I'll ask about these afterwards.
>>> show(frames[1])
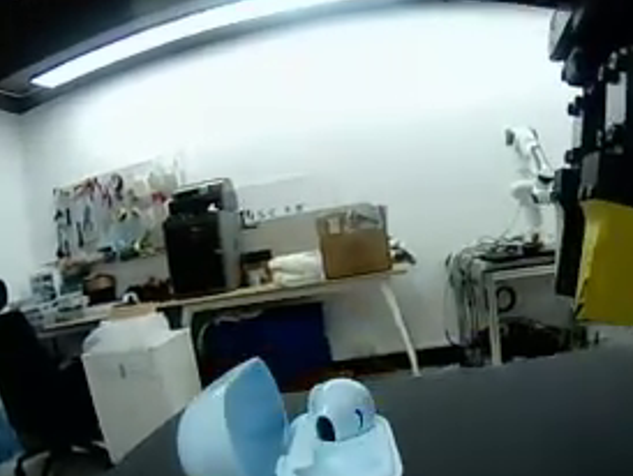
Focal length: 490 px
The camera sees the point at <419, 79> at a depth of 3.00 metres.
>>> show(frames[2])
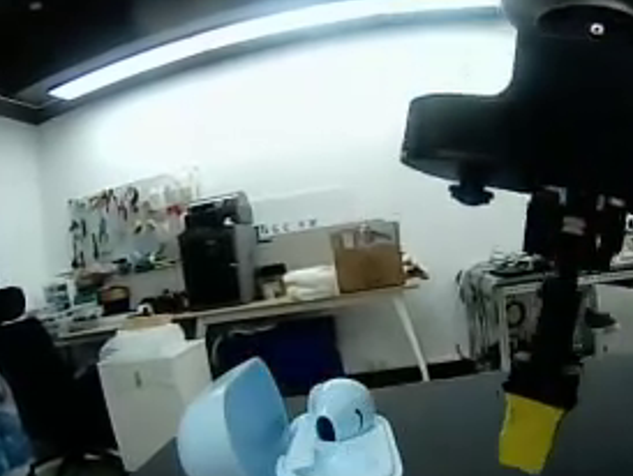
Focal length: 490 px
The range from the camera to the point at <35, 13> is 3.13 metres.
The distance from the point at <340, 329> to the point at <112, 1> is 2.88 metres.
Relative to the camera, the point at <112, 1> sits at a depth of 3.06 metres.
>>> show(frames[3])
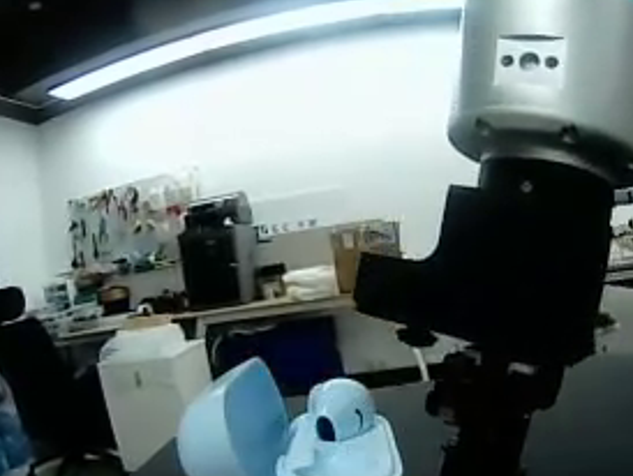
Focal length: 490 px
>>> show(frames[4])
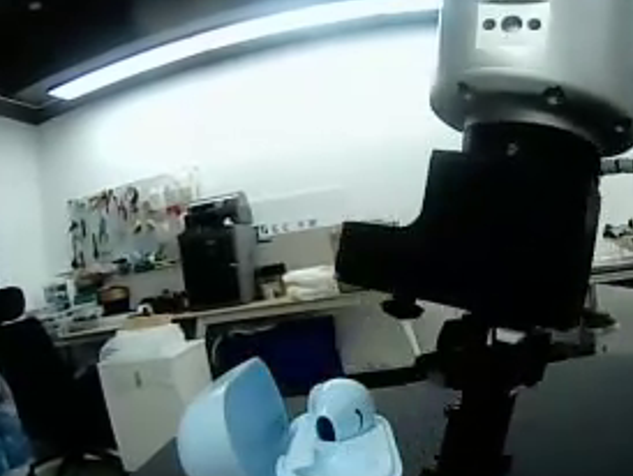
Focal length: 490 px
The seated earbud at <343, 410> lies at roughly 0.10 metres from the camera.
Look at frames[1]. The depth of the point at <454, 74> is 2.95 metres.
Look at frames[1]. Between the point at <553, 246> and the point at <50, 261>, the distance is 3.54 metres.
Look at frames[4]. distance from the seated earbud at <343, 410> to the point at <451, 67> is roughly 0.14 metres
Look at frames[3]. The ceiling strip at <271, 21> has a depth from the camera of 2.85 metres.
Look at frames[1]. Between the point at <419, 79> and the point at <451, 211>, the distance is 0.88 metres.
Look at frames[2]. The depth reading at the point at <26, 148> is 3.56 metres.
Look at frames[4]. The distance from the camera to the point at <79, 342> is 2.99 metres.
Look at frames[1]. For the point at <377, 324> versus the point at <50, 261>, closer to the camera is the point at <377, 324>.
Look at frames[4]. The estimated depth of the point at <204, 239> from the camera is 2.82 metres.
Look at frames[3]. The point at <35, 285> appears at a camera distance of 3.40 metres.
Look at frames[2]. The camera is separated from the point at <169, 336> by 2.21 metres.
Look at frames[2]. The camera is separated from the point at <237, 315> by 2.70 metres.
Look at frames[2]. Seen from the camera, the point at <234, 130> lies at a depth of 3.33 metres.
